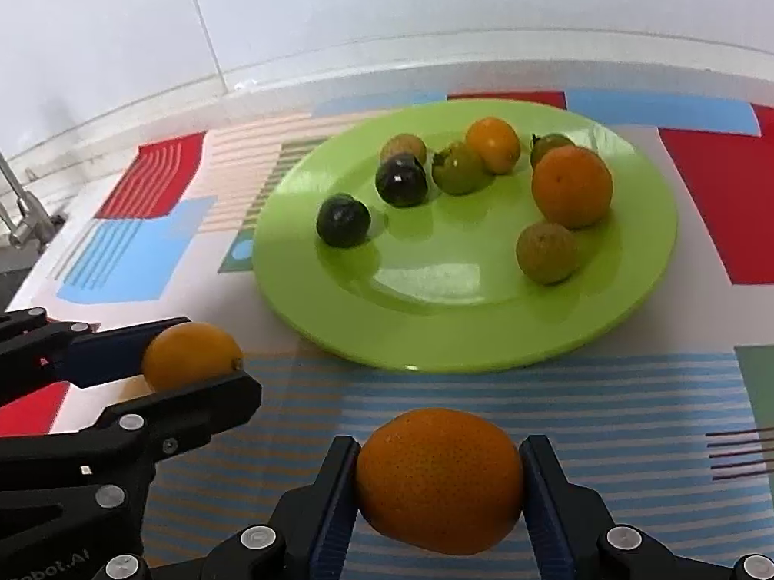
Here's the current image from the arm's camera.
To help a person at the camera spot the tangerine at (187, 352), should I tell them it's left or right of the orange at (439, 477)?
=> left
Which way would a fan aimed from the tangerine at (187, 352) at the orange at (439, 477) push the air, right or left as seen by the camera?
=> right
